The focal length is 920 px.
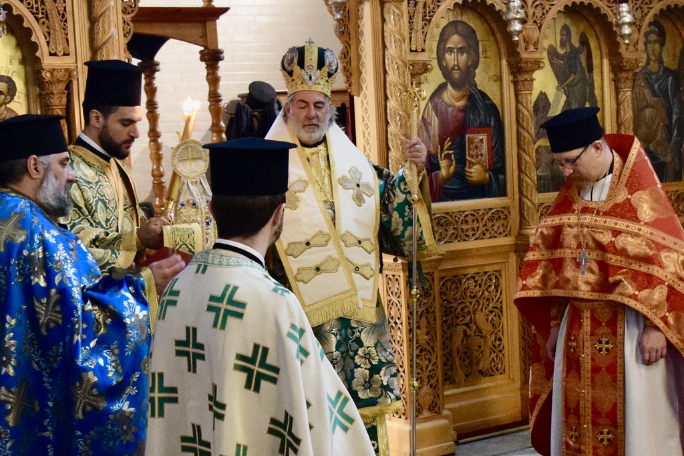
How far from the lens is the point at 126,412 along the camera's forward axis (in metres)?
3.40

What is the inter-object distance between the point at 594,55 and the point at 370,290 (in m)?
3.10

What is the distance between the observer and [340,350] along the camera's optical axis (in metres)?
4.09

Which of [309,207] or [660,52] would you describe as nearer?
[309,207]

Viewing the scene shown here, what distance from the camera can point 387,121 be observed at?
17.8 ft

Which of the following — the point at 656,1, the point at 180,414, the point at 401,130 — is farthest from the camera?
the point at 656,1

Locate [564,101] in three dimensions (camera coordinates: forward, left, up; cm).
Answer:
(630, -152, 86)

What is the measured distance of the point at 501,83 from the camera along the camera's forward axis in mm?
6000

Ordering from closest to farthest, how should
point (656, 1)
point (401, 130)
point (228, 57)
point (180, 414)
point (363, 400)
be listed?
point (180, 414) → point (363, 400) → point (401, 130) → point (656, 1) → point (228, 57)

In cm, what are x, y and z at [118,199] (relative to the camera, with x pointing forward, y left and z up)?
(401, 97, 12)

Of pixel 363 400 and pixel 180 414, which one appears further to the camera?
pixel 363 400

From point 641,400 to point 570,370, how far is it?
362 millimetres

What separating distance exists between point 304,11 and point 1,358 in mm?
7111

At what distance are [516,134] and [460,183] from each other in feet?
1.78

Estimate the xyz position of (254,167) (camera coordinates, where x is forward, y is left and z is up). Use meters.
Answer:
(2.45, 0.23, 0.16)

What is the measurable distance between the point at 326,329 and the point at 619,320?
1354 mm

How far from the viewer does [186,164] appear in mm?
3463

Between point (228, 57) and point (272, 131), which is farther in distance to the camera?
point (228, 57)

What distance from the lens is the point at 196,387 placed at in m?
2.41

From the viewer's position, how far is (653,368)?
4203 mm

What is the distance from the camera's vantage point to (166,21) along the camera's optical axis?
764 cm

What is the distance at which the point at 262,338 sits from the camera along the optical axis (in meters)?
2.34

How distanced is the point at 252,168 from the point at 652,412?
2.62 meters
